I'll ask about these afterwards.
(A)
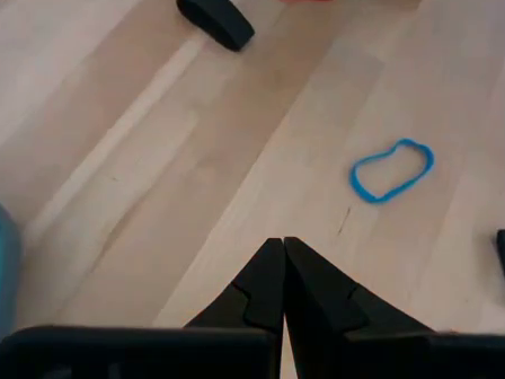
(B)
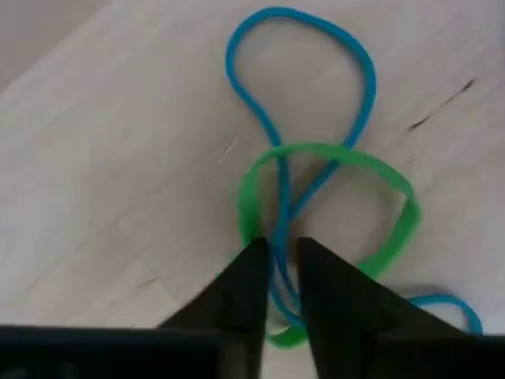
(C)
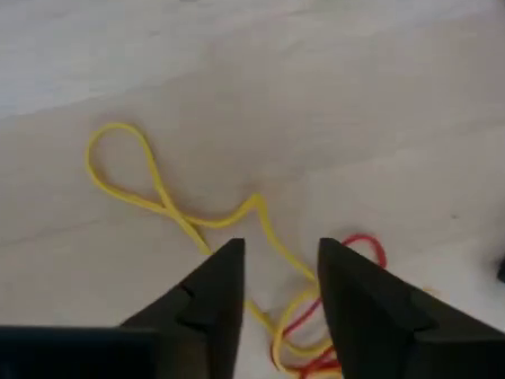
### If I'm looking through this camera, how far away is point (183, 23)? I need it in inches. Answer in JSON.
{"answer_in": 5}

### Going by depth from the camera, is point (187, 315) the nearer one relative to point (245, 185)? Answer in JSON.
{"answer": true}

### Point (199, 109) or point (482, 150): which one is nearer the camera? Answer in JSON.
{"answer": "point (199, 109)"}

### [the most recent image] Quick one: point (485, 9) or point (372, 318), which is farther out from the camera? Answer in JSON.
{"answer": "point (485, 9)"}

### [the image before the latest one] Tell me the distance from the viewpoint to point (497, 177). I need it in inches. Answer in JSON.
{"answer_in": 4}

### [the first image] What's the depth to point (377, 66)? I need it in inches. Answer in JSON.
{"answer_in": 12}

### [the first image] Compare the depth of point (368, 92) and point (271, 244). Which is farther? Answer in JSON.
{"answer": "point (368, 92)"}

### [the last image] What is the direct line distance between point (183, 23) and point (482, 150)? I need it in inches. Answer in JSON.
{"answer_in": 5}

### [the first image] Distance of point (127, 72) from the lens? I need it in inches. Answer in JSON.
{"answer_in": 10}

